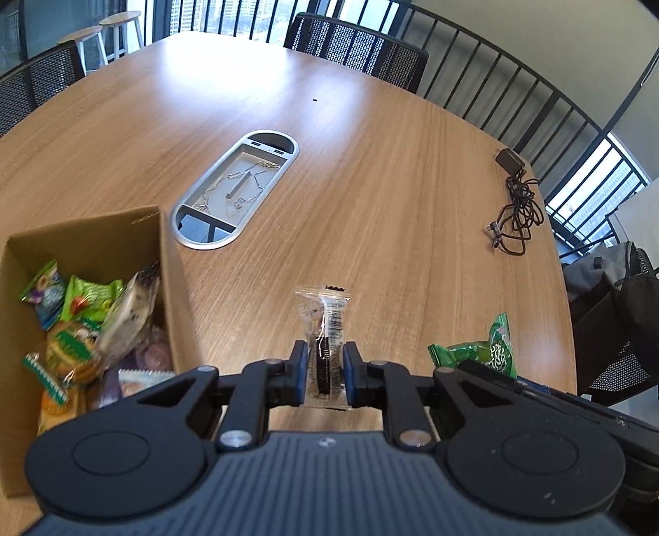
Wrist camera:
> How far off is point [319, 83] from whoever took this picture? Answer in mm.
596 millimeters
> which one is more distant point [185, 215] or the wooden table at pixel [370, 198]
the wooden table at pixel [370, 198]
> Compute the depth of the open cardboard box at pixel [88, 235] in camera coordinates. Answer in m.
0.189 meters
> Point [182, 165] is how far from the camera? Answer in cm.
36.6 centimeters
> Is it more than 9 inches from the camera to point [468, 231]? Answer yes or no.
yes
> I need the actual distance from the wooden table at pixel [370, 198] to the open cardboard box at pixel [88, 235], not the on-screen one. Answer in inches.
13.8 inches
